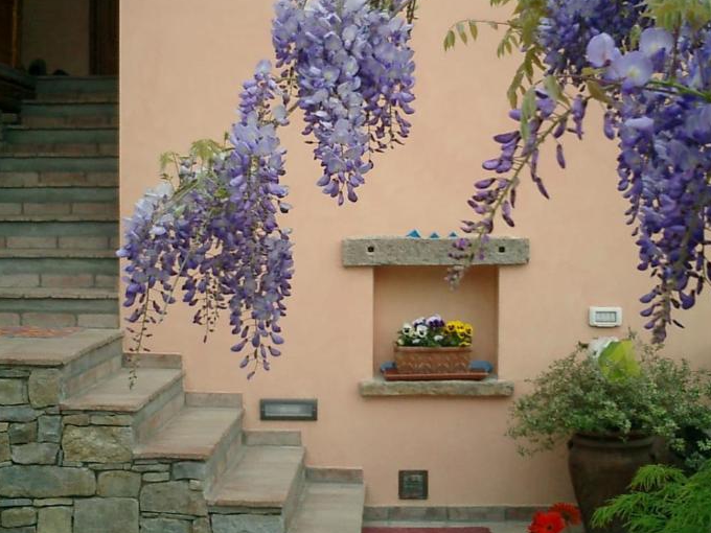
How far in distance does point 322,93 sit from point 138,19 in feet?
12.6

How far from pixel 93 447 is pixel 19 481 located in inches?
12.3

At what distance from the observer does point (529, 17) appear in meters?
1.49

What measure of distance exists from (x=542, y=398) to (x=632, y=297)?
26.6 inches

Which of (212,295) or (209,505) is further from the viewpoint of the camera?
(209,505)

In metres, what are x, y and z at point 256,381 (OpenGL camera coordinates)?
(-0.46, -0.54, -4.86)

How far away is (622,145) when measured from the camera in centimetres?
105

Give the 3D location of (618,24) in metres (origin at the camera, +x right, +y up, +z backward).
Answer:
(0.37, 0.34, -1.42)

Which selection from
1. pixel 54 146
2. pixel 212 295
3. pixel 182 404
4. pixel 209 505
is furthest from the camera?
pixel 54 146

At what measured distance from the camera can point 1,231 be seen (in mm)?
5253

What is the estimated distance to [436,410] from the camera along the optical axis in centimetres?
479

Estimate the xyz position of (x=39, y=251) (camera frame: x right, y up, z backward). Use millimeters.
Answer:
(-1544, 76, -5103)

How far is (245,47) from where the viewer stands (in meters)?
4.84

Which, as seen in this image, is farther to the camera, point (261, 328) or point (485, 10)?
point (485, 10)

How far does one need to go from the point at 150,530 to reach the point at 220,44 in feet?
7.29

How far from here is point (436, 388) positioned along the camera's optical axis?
474 centimetres

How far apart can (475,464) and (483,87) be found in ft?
5.77

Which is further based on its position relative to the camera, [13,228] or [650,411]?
[13,228]

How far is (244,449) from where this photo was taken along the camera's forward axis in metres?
4.72

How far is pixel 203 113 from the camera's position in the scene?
4.85m

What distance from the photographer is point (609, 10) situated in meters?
1.41

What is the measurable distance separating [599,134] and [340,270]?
1354mm

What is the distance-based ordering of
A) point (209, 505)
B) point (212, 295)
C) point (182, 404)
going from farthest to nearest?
point (182, 404)
point (209, 505)
point (212, 295)
